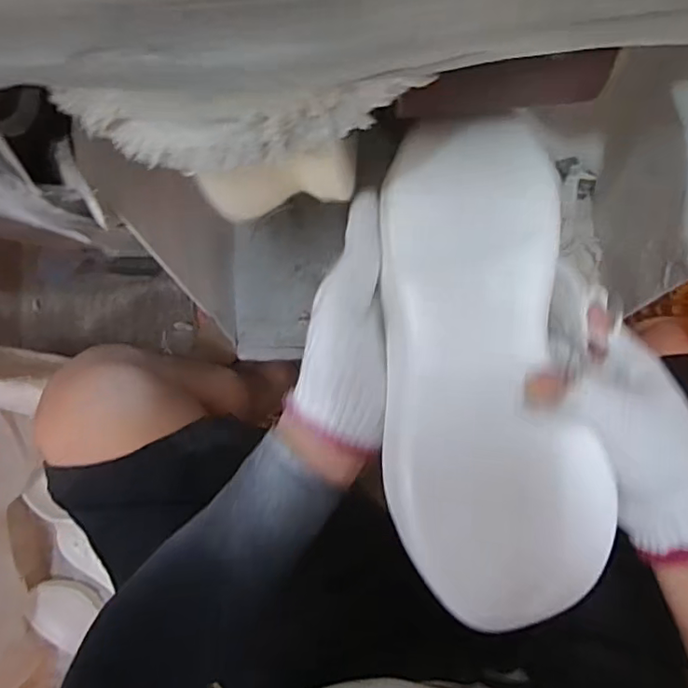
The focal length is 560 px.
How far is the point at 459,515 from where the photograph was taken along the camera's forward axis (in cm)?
29.5

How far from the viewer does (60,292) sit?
3.709ft

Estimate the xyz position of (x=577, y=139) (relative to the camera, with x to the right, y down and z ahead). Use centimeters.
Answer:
(24.7, -21.7, 59.6)

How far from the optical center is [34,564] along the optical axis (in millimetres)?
1062

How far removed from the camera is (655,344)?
55.4 cm

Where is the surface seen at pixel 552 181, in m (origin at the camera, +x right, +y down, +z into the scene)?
(0.108, -0.084, 0.290)

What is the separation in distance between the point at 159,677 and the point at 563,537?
9.99 inches

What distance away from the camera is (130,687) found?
1.098ft

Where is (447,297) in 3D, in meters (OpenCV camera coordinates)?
(0.055, -0.025, 0.300)

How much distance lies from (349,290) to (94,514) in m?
0.256

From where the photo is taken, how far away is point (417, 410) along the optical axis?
0.987 ft

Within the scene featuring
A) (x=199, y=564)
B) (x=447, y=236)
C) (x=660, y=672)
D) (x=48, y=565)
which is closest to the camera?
(x=447, y=236)

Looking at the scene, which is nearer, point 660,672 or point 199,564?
point 199,564

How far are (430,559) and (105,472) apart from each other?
0.801 ft

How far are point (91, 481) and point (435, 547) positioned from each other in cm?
25.5

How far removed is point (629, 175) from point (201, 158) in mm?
453

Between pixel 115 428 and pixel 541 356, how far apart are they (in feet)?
0.967

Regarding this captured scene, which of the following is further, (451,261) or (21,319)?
(21,319)

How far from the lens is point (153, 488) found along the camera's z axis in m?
0.417

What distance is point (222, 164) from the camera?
0.214 m

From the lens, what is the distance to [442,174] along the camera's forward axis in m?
0.296

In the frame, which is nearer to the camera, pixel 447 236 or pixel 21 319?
pixel 447 236

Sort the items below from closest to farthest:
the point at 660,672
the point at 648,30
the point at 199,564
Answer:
1. the point at 648,30
2. the point at 199,564
3. the point at 660,672
